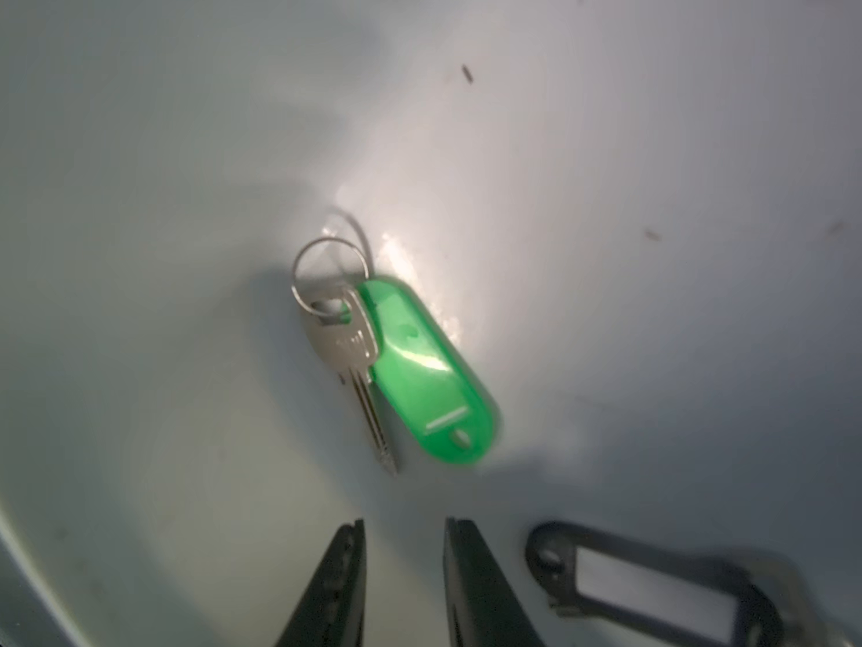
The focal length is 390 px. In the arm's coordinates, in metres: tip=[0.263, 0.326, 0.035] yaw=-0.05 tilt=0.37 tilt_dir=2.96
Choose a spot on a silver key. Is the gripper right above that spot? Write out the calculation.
Silver key: pixel (346, 344)
Spot straight below the gripper: (437, 502)
Offset right in the picture ~ -0.025 m
Offset up in the picture ~ 0.044 m
Picture right, in the arm's axes = (cos(yaw), sin(yaw)) = (cos(-0.05), sin(-0.05)) = (0.999, -0.050)
Picture up, in the arm's axes = (-sin(yaw), cos(yaw)) = (0.050, 0.999)
Move = offset right * picture right + offset up * picture up = -0.025 * (0.999, -0.050) + 0.044 * (0.050, 0.999) = (-0.023, 0.045) m
Goal = tip + move = (0.263, 0.326) + (-0.023, 0.045) = (0.240, 0.371) m
Distance to move = sqrt((-0.023)**2 + 0.045**2) = 0.051 m
Lined up (within 0.02 m)? 0.051 >= 0.02, so no
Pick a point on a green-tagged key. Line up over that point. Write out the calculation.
Green-tagged key: pixel (426, 383)
Spot straight below the gripper: (437, 502)
Offset right in the picture ~ -0.004 m
Offset up in the picture ~ 0.037 m
Picture right, in the arm's axes = (cos(yaw), sin(yaw)) = (cos(-0.05), sin(-0.05)) = (0.999, -0.050)
Picture up, in the arm's axes = (-sin(yaw), cos(yaw)) = (0.050, 0.999)
Move = offset right * picture right + offset up * picture up = -0.004 * (0.999, -0.050) + 0.037 * (0.050, 0.999) = (-0.002, 0.037) m
Goal = tip + move = (0.263, 0.326) + (-0.002, 0.037) = (0.261, 0.363) m
Distance to move = sqrt((-0.002)**2 + 0.037**2) = 0.037 m
Lined up already (within 0.02 m)? 0.037 >= 0.02, so no
